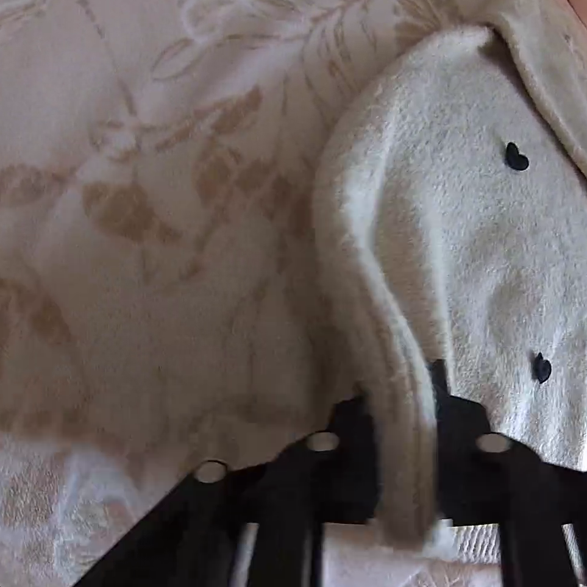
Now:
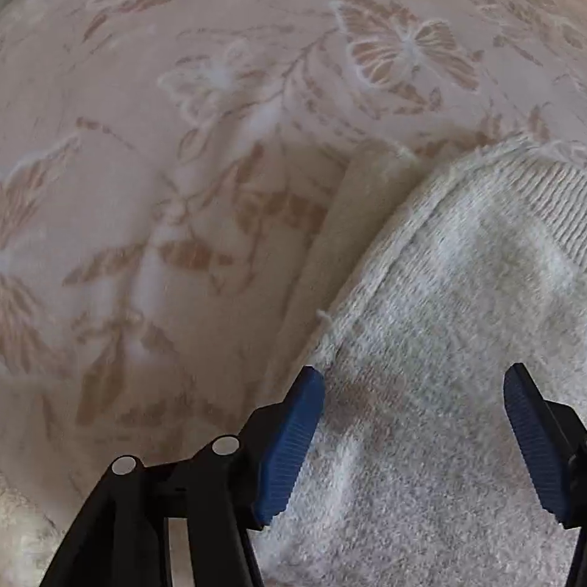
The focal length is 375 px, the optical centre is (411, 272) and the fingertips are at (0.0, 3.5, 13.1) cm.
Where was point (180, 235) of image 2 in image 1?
[118, 178]
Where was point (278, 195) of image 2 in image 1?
[260, 165]
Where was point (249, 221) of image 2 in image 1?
[213, 189]
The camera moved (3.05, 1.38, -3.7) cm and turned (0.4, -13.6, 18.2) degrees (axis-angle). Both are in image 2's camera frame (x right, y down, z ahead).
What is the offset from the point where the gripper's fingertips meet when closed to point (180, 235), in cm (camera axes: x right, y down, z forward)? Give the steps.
In image 1: (118, 178)
Lens distortion: too large to triangulate
Estimated depth ≈ 13.8 cm
Right of the camera ≈ -9.9 cm
Down from the camera ≈ -1.6 cm
From the fingertips = (right, down, depth) - fingertips = (-9.9, -1.6, 13.8) - (0.0, 3.5, 13.1) = (-9.9, -5.1, 0.7) cm
If I closed now, would that point be between the fingertips? no
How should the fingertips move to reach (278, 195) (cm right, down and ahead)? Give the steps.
In image 1: (260, 165)
Lens distortion: noticeable, but triangulation still works here
Without the rotation = (260, 165) rotated by (-0.4, 13.6, -18.2) degrees = (332, 211)
Parallax in x = 332 - 278 = 54 px
Pixels from centre = 332 - 411 = -79 px
Depth = (focal length · move right - pixels from centre · move ahead) / parallax = (375 · 3.05 - (-79) · (-3.7)) / 54 = (1143.75 - 292.3) / 54 = 851.45 / 54 = 15.8 cm
Right of the camera ≈ -5.9 cm
Down from the camera ≈ -3.4 cm
From the fingertips = (right, down, depth) - fingertips = (-5.9, -3.4, 15.8) - (0.0, 3.5, 13.1) = (-5.9, -6.9, 2.7) cm
If I closed now, would that point be between the fingertips? no
